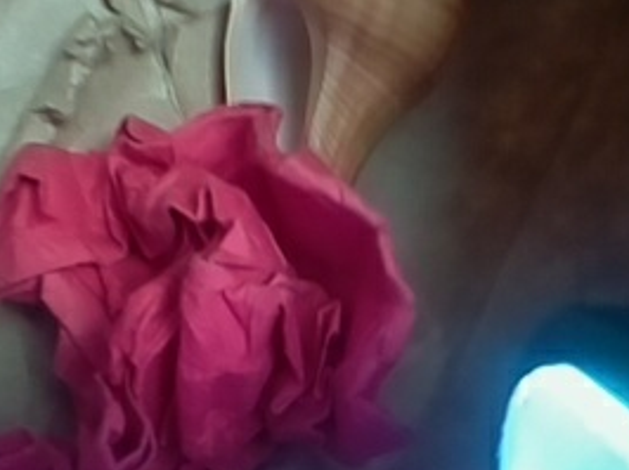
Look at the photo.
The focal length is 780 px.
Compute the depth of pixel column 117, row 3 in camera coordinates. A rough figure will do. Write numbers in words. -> thirteen centimetres
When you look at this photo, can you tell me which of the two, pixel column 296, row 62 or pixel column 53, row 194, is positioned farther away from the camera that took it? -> pixel column 296, row 62
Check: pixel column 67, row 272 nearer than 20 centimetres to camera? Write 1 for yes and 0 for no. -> 1
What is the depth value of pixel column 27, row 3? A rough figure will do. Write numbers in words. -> twelve centimetres
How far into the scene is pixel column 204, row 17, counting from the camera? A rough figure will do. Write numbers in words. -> fourteen centimetres
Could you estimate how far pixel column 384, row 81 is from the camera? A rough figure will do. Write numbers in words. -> twelve centimetres
